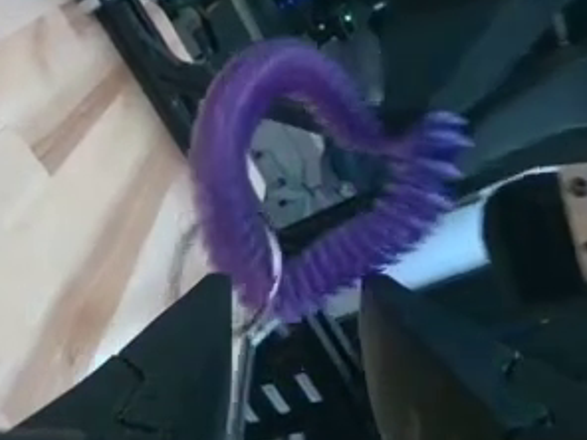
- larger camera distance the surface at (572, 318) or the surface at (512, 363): The surface at (572, 318)
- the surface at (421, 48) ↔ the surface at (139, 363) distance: 8.9 cm
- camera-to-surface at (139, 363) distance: 7.2 cm
